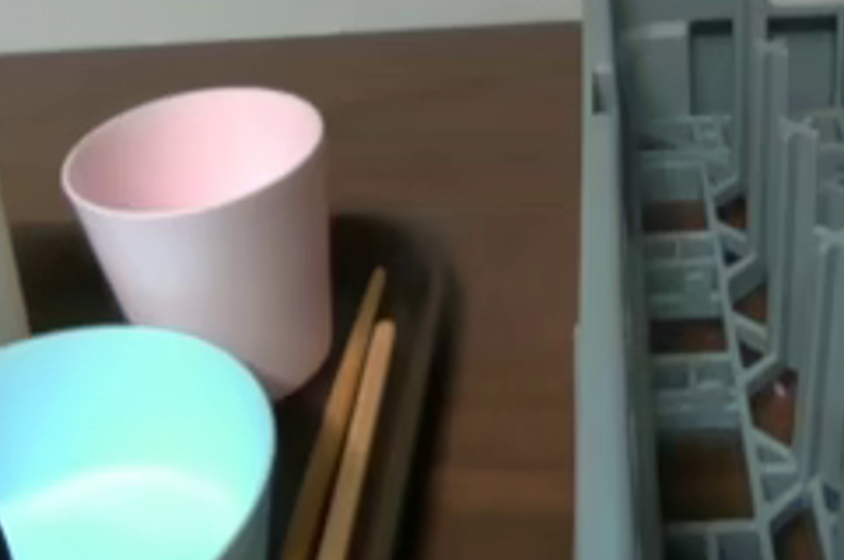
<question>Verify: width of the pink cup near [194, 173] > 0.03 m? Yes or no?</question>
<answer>yes</answer>
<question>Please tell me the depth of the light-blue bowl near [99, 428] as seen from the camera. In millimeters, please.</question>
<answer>335 mm</answer>
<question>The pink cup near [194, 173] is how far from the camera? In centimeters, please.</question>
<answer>37.6 cm</answer>
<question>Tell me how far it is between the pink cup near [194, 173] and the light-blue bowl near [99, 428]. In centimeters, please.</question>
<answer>8.8 cm</answer>
